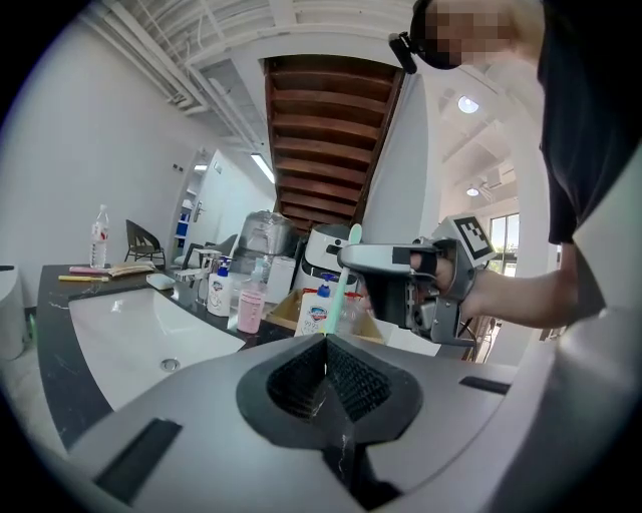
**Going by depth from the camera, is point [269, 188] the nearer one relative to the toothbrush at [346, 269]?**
No

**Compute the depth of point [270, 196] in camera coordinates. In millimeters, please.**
3501 mm

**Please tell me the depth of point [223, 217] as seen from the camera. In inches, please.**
104.0 in

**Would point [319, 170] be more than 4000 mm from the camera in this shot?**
No

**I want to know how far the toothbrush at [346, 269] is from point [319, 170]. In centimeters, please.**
191.1 cm

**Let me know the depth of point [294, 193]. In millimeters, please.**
2209 mm

